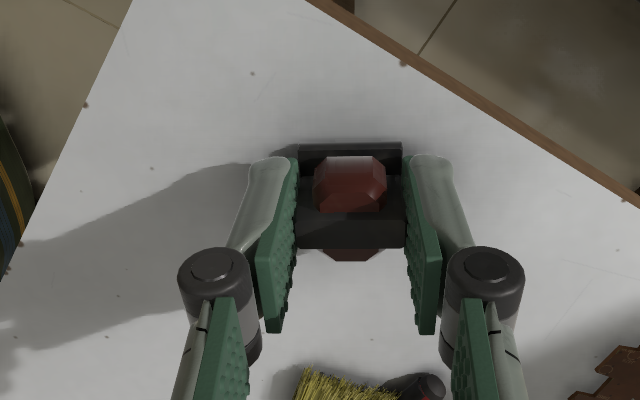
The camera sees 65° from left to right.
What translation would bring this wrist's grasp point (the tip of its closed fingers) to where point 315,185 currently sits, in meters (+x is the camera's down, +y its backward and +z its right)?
(-0.010, 0.002, -0.009)

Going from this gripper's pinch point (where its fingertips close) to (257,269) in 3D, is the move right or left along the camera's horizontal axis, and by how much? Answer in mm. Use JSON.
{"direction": "left", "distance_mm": 22}

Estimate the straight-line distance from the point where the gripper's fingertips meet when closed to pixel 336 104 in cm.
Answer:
3.4

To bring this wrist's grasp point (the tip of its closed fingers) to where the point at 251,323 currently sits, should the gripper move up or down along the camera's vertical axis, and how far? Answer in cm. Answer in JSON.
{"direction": "down", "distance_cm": 2.1}

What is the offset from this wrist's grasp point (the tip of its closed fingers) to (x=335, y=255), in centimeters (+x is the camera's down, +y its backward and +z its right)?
(1.0, -0.6, -0.4)

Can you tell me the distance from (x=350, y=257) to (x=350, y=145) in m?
0.03

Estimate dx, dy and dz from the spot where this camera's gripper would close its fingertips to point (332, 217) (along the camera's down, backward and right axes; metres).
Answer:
(-0.001, 0.004, -0.005)

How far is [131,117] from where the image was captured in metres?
0.15

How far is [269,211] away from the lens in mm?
120

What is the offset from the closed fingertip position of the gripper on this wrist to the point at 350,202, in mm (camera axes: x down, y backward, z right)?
(-5, 5, 0)

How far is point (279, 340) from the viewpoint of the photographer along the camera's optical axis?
20.1 centimetres

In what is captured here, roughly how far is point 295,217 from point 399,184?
0.105 ft

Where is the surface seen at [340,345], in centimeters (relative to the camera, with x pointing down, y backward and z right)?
(5.8, -20.1, 0.8)

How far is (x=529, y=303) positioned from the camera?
18.2 cm

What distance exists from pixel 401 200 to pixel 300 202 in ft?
0.09

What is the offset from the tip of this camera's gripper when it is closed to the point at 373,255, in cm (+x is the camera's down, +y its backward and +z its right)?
(1.0, -0.5, 0.7)

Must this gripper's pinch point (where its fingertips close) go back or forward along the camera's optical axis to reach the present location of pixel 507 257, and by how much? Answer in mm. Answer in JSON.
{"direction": "back", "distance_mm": 34}

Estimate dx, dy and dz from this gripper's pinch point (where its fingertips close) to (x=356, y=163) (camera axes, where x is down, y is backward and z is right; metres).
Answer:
(-0.016, -0.001, 0.002)

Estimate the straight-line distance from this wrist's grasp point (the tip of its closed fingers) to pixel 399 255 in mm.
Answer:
44

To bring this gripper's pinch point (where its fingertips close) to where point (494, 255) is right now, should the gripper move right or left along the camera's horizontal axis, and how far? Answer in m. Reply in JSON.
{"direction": "right", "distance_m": 0.027}
